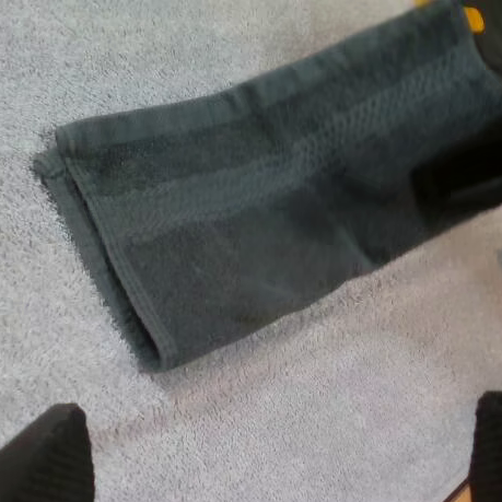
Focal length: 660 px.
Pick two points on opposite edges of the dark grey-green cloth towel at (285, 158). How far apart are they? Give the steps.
Physical size ≈ 14.4 cm
Endpoints: (248, 81), (344, 280)
Apparent size = √((344 - 248)² + (280 - 81)²) = 221 px
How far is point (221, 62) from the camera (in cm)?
42.7
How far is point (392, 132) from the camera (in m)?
0.385
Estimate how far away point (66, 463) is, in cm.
8.9
